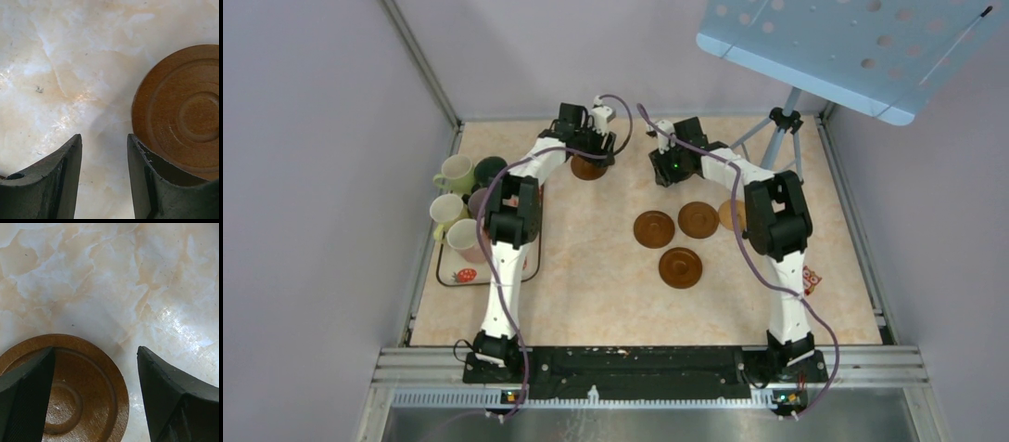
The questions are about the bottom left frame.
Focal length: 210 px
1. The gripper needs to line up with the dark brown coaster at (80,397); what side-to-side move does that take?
left by 1.1 centimetres
